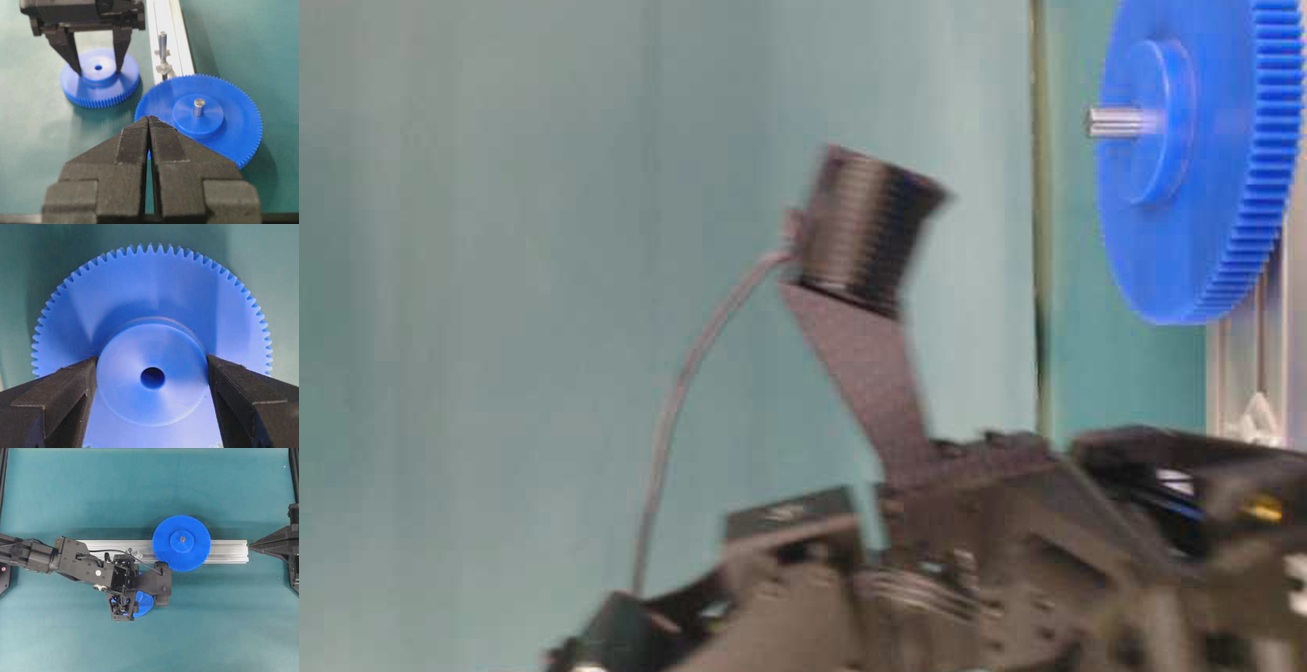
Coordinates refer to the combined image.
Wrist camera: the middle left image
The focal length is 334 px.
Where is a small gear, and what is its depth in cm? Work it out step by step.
Location: (152, 376)
Edges: (92, 259), (218, 444)
Size in the image = √((218 − 92)² + (444 − 259)²) = 224 px
Real size ≈ 11.8 cm
Distance from the camera = focal length × real size ÷ size in the image = 334 × 11.8 ÷ 224 = 17.6 cm
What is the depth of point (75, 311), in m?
0.161
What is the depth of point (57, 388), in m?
0.115
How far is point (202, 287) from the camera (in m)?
0.159
